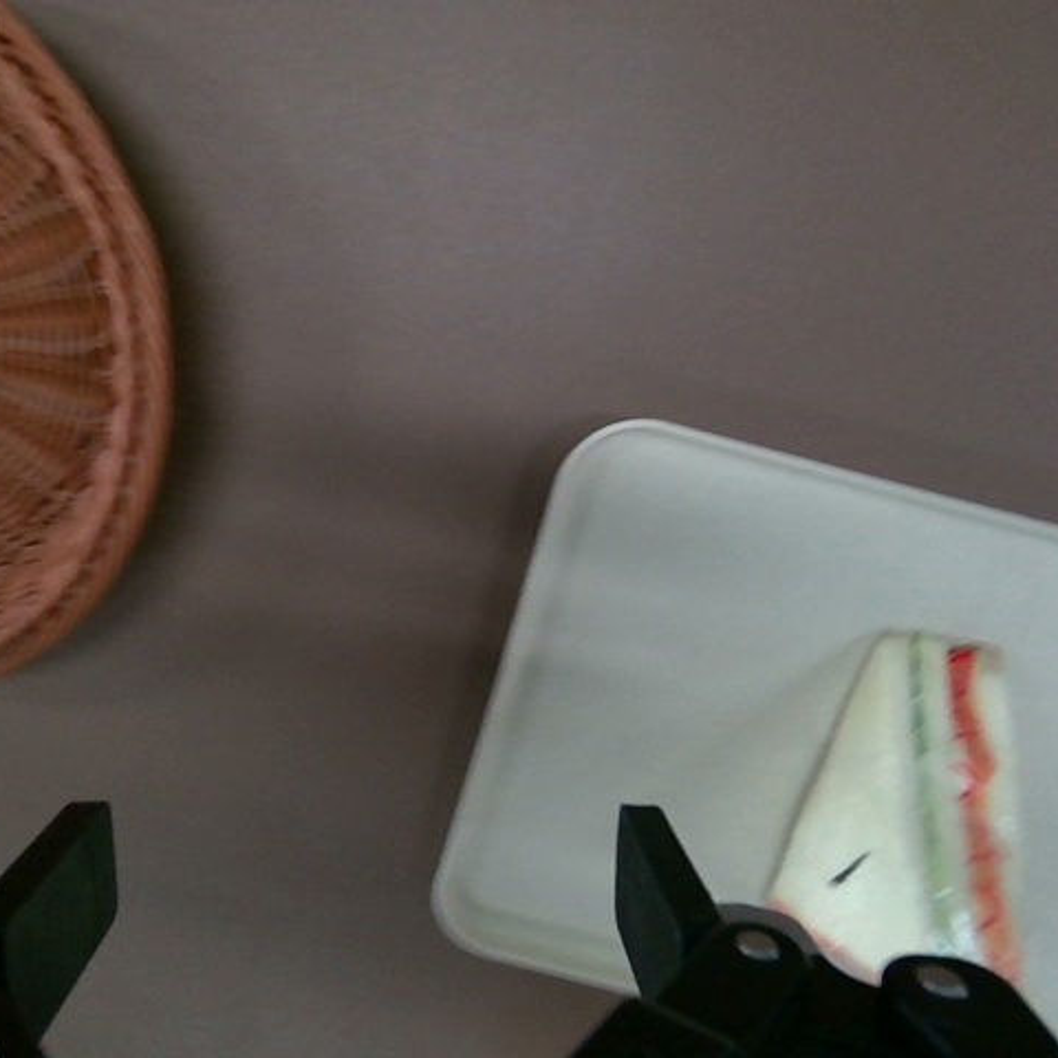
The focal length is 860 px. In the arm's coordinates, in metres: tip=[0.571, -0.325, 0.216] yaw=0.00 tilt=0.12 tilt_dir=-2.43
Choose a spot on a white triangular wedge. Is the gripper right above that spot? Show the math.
White triangular wedge: at (871, 803)
Spot straight below the gripper: (448, 544)
Gap right in the image ≈ 0.182 m
Gap up in the image ≈ -0.107 m
Image right, in the arm's axes = (cos(yaw), sin(yaw)) = (cos(0.00), sin(0.00)) = (1.000, 0.000)
Image up, in the arm's axes = (-sin(yaw), cos(yaw)) = (0.000, 1.000)
Move = gap right × image right + gap up × image up = 0.182 × (1.000, 0.000) + (-0.107) × (0.000, 1.000) = (0.182, -0.107) m
New position = tip + move = (0.571, -0.325) + (0.182, -0.107) = (0.753, -0.432) m
Distance to move = √(0.182² + (-0.107)²) = 0.211 m
Lined up (within 0.02 m)? 0.211 ≥ 0.02, so no
